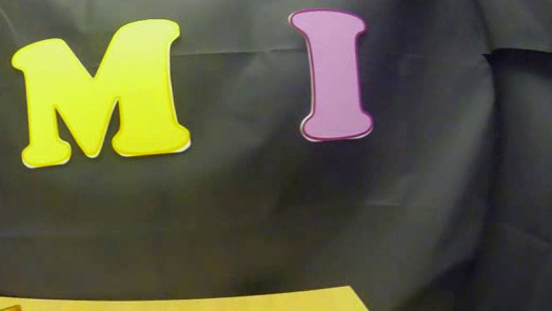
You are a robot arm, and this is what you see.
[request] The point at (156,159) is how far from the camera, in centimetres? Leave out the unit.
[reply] 62.1
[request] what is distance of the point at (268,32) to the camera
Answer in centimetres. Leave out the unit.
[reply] 64.9
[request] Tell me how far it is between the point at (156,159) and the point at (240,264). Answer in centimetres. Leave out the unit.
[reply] 30.6
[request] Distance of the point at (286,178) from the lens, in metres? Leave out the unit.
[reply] 0.680
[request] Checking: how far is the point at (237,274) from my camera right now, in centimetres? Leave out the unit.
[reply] 68.3
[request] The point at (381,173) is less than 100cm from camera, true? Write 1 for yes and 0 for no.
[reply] 1
